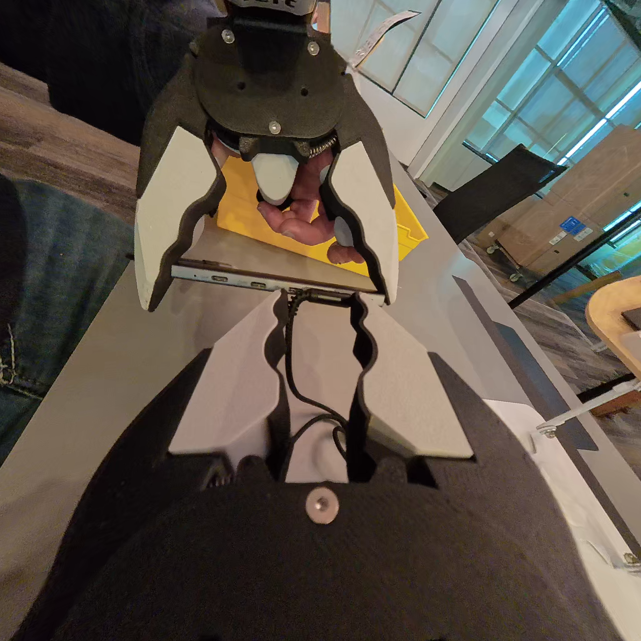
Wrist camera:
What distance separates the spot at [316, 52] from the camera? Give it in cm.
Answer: Approximately 13.4 cm
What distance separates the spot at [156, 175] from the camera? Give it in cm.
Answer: Approximately 13.2 cm
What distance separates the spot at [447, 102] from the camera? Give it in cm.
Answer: Approximately 431.8 cm
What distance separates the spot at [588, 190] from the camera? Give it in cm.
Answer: Approximately 283.4 cm
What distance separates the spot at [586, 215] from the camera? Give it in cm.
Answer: Approximately 288.1 cm
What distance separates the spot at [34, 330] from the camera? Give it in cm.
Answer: Approximately 21.2 cm
